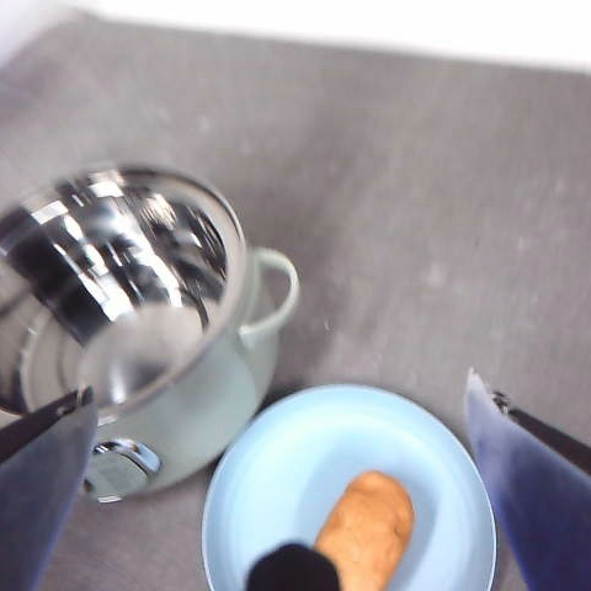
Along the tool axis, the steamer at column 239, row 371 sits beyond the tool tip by 0.231 metres.
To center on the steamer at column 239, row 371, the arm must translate left.
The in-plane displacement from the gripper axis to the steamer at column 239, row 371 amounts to 0.031 metres left and 0.121 metres down.
